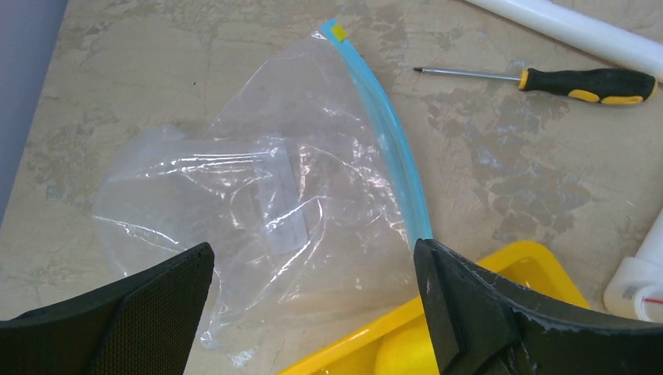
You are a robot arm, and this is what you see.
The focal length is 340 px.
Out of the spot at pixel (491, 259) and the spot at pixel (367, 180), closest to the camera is the spot at pixel (491, 259).
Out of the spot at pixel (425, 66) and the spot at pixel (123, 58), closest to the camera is the spot at pixel (425, 66).
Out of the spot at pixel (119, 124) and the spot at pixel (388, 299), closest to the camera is the spot at pixel (388, 299).
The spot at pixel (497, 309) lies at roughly 77 millimetres from the camera.
